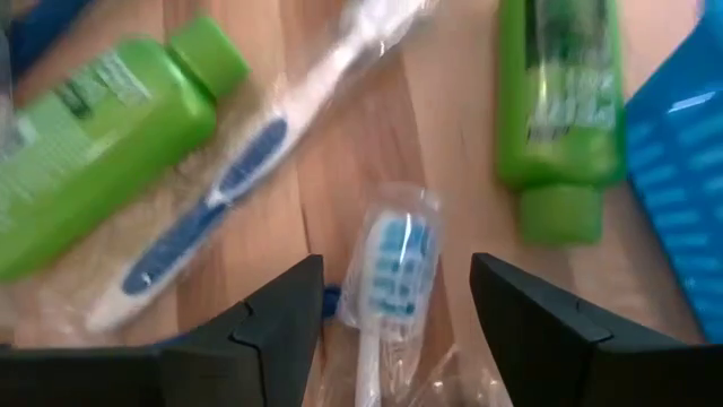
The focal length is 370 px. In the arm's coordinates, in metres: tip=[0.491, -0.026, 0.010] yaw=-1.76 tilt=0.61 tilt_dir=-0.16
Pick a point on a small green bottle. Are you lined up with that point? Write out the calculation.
Small green bottle: pixel (127, 118)
Where the gripper would land if it went straight down: (403, 265)
Gap right in the picture ≈ -0.080 m
Gap up in the picture ≈ 0.041 m
Picture right, in the arm's axes = (cos(yaw), sin(yaw)) = (cos(-1.76), sin(-1.76)) = (-0.188, -0.982)
Picture up, in the arm's axes = (-sin(yaw), cos(yaw)) = (0.982, -0.188)
Move = gap right × picture right + gap up × picture up = -0.080 × (-0.188, -0.982) + 0.041 × (0.982, -0.188) = (0.055, 0.071) m
Target = tip + move = (0.491, -0.026) + (0.055, 0.071) = (0.546, 0.045) m
Distance to move = √(0.055² + 0.071²) = 0.090 m
Lined up (within 0.02 m)? 0.090 ≥ 0.02, so no
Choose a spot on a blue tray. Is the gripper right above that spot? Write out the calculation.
Blue tray: pixel (673, 109)
Where the gripper would land if it went straight down: (403, 265)
Gap right in the picture ≈ 0.069 m
Gap up in the picture ≈ 0.039 m
Picture right, in the arm's axes = (cos(yaw), sin(yaw)) = (cos(-1.76), sin(-1.76)) = (-0.188, -0.982)
Picture up, in the arm's axes = (-sin(yaw), cos(yaw)) = (0.982, -0.188)
Move = gap right × picture right + gap up × picture up = 0.069 × (-0.188, -0.982) + 0.039 × (0.982, -0.188) = (0.025, -0.075) m
Target = tip + move = (0.491, -0.026) + (0.025, -0.075) = (0.516, -0.101) m
Distance to move = √(0.025² + (-0.075)²) = 0.079 m
Lined up (within 0.02 m)? 0.079 ≥ 0.02, so no
